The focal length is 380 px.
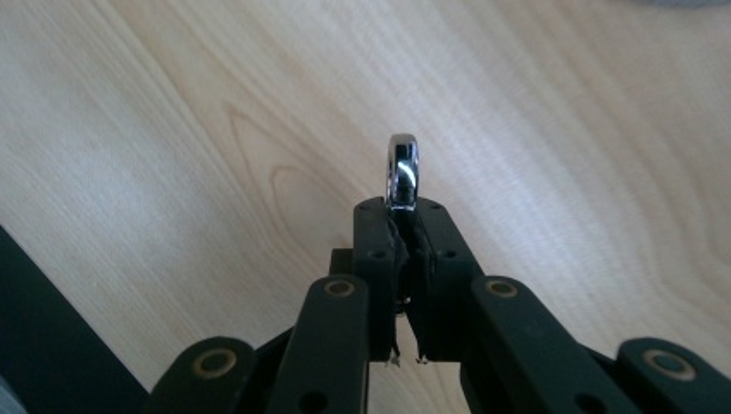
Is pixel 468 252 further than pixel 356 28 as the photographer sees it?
No

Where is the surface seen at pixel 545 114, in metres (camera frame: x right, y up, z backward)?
(0.075, 0.038, -0.154)

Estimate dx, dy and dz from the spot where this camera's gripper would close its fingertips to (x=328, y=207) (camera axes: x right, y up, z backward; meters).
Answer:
(-0.024, 0.006, -0.040)

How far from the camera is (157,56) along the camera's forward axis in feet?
0.483

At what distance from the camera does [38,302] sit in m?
0.150

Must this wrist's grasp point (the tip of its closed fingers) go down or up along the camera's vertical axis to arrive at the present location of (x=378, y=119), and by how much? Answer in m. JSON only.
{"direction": "up", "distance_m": 0.042}

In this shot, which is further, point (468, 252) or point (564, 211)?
point (564, 211)

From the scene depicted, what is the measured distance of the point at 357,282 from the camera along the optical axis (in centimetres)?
7.6

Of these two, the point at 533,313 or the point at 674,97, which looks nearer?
the point at 533,313

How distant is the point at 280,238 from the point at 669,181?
0.543 feet

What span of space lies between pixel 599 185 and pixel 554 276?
43mm

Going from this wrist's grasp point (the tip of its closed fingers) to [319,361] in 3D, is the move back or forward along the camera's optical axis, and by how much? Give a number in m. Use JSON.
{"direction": "back", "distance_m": 0.058}

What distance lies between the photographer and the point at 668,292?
160 millimetres

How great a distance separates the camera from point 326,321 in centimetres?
6.4

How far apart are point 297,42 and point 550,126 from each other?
109 mm

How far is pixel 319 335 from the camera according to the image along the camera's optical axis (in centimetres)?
6.0

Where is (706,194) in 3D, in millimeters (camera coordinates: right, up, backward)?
(145, 5, -159)

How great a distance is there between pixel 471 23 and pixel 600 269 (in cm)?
11.6

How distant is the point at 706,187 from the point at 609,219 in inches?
1.74

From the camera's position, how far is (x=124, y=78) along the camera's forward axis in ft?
0.483

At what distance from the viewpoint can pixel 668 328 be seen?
0.528ft

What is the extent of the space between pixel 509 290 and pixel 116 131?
0.507ft

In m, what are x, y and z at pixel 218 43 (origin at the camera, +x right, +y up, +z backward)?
(-0.058, 0.064, -0.148)

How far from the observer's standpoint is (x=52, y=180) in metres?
0.148

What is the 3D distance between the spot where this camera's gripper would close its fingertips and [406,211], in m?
0.012
